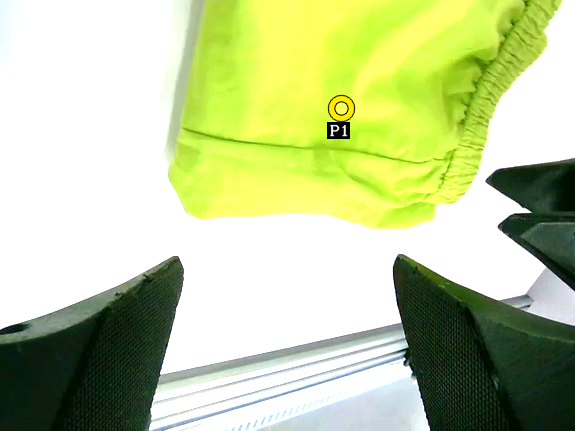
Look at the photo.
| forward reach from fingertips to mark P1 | 5 inches |
